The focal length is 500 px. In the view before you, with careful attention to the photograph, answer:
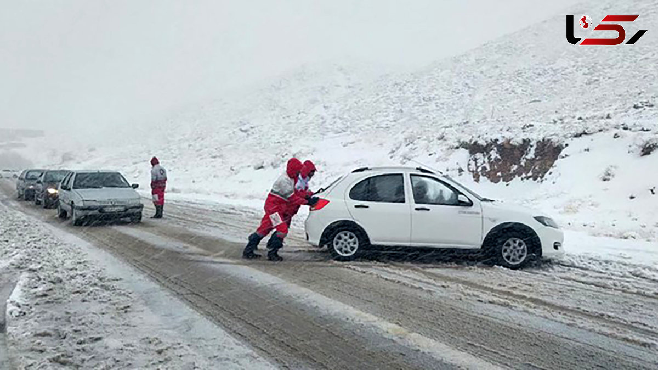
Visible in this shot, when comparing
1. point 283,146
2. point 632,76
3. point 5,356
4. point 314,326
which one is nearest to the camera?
point 5,356

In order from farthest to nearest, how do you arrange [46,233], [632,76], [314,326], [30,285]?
[632,76] > [46,233] > [30,285] > [314,326]

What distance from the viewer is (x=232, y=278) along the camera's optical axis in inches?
280

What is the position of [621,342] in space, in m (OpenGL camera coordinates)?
(2.76, -1.48, -4.71)

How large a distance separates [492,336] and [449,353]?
679 millimetres

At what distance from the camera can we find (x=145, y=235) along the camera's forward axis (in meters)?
11.0

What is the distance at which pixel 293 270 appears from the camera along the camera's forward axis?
299 inches

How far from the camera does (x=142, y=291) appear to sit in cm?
638

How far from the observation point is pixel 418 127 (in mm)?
30797

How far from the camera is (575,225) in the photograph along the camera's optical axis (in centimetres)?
1181

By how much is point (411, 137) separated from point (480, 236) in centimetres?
1931

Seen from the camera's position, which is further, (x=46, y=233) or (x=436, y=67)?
(x=436, y=67)

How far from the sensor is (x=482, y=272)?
24.3 ft

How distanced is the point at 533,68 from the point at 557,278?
32284 mm

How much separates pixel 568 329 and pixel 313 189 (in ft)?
59.5

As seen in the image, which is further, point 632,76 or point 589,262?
point 632,76

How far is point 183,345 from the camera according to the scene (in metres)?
4.51

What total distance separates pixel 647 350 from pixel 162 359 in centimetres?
428

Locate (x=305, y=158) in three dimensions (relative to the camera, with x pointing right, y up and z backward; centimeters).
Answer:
(-141, 154, -2961)

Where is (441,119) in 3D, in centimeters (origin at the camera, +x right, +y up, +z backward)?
(717, 413, -3180)

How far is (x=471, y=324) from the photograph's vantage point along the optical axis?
517cm

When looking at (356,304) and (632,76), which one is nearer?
(356,304)

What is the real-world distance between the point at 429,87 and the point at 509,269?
3444 cm
